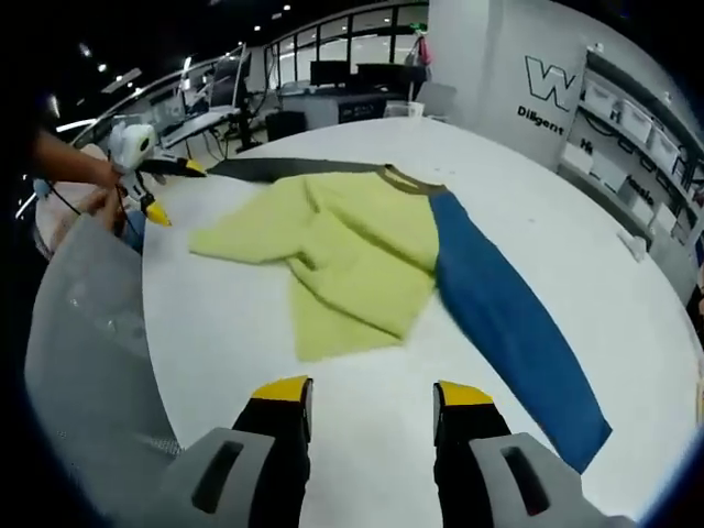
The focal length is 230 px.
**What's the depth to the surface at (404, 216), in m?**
Its depth is about 0.318 metres.

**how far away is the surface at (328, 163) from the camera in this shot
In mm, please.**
I'd say 446 millimetres.

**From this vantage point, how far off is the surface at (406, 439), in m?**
Approximately 0.146 metres.

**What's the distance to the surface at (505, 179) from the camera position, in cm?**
I'd say 47.0 centimetres.

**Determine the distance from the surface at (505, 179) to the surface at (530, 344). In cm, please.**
Estimated: 45.4 centimetres.

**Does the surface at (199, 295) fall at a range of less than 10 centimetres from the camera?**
no

